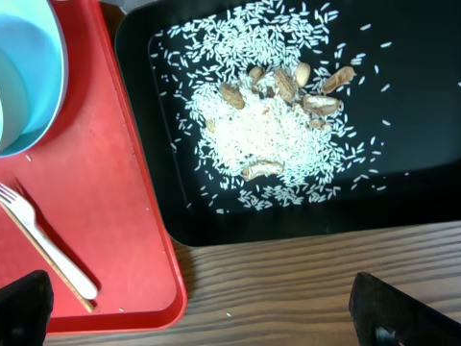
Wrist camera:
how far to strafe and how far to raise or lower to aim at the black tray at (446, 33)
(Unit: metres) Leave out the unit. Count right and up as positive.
[0.168, 0.070]
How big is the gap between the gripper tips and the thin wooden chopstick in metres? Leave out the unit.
0.312
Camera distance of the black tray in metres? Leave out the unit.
0.212
